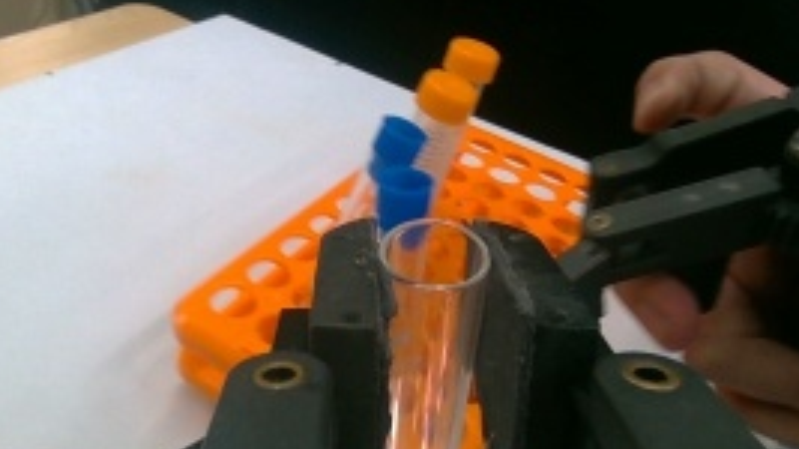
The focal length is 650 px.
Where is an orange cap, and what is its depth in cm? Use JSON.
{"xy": [444, 94], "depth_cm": 23.1}
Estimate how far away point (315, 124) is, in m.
0.465
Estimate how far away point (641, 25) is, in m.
0.939
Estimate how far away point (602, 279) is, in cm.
16.1
